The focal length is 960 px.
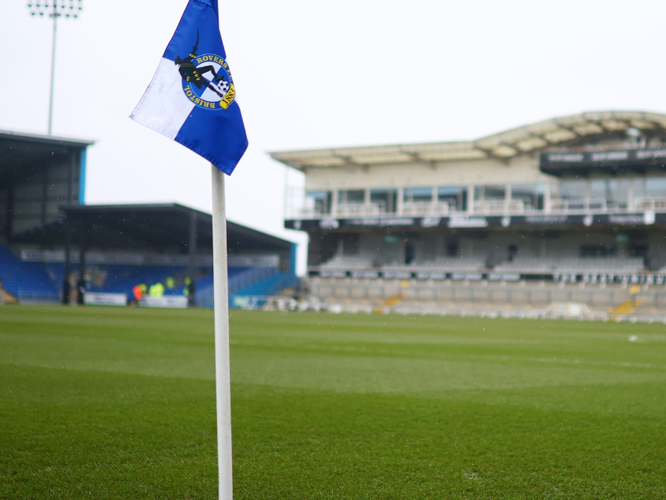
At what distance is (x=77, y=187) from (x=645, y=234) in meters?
37.8

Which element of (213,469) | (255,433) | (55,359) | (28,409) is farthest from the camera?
(55,359)

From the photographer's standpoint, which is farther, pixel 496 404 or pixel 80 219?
pixel 80 219

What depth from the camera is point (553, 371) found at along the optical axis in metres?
15.7

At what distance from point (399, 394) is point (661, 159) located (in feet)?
168

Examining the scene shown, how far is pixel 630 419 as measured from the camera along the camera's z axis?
9.63m

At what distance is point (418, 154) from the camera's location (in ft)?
230

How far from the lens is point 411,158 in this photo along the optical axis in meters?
71.5

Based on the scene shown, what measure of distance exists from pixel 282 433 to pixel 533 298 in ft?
172

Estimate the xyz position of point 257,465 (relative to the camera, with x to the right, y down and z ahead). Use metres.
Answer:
(-0.55, 1.60, 7.18)

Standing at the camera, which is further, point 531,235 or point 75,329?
point 531,235

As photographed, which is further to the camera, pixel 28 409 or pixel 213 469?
pixel 28 409

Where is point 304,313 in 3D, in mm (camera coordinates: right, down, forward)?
(-1539, 3621, 54938)

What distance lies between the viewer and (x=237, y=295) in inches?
2766

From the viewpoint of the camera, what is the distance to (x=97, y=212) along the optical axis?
65.3 m

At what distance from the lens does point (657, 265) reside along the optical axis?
6085 centimetres

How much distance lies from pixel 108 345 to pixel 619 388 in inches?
488

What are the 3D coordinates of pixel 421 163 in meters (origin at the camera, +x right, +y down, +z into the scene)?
(6.64, -6.47, 72.04)

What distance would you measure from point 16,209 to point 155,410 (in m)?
65.4

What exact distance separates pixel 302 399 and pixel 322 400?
9.7 inches

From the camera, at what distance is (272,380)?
45.5 feet

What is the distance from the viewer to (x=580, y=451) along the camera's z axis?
7671 mm

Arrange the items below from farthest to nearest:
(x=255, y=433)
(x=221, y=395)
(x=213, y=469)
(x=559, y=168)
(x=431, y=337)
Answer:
(x=559, y=168) → (x=431, y=337) → (x=255, y=433) → (x=213, y=469) → (x=221, y=395)
